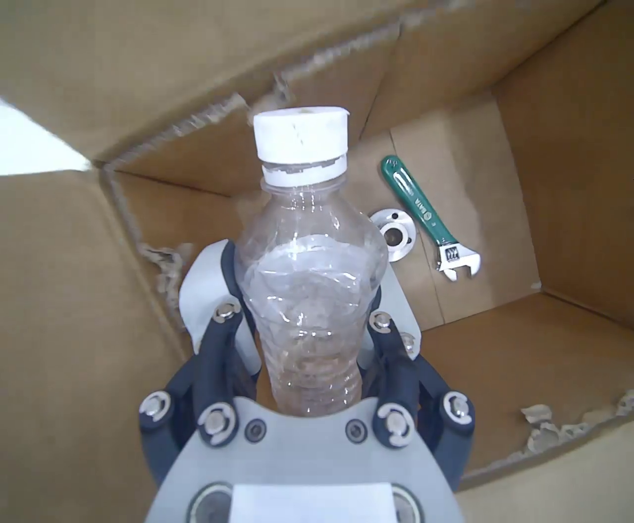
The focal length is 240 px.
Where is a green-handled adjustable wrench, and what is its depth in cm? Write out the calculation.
Location: (454, 255)
Edges: (380, 168), (461, 266)
Apparent size = sqrt((461 - 380)^2 + (266 - 168)^2) = 127 px
Actual size ≈ 13.7 cm
Distance = focal length * actual size / apparent size = 240 * 13.7 / 127 = 25.9 cm
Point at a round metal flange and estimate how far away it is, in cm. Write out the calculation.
Location: (395, 224)
Edges: (386, 209), (406, 253)
Apparent size = sqrt((406 - 386)^2 + (253 - 209)^2) = 48 px
Actual size ≈ 5.3 cm
Distance = focal length * actual size / apparent size = 240 * 5.3 / 48 = 26.5 cm
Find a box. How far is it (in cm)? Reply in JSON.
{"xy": [505, 106], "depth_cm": 22.0}
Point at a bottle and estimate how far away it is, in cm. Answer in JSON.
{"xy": [311, 260], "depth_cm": 9.0}
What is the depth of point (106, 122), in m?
0.10
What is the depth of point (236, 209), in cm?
26.6
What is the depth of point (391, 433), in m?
0.06
